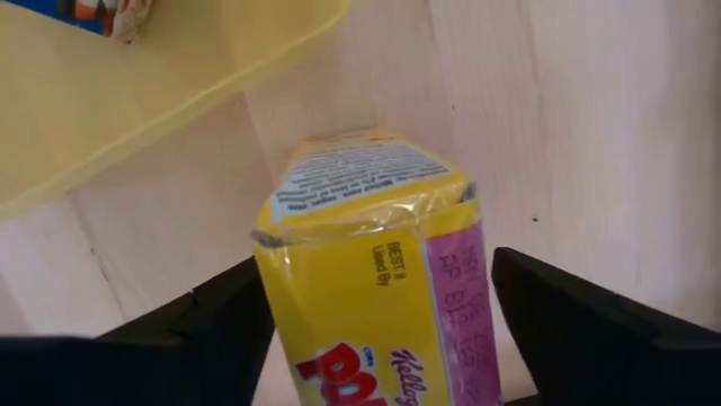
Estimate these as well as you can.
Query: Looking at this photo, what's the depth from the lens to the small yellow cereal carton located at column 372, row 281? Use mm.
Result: Close to 64 mm.
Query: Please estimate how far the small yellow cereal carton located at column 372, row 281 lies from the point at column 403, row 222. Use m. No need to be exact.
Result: Somewhere around 0.01 m.
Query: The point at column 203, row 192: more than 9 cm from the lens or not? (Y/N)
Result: Y
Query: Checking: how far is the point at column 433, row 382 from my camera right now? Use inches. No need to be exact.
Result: 3 in or so.
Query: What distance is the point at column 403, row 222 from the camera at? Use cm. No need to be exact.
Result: It's about 6 cm away.
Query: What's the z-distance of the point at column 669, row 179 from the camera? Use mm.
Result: It's roughly 198 mm from the lens.
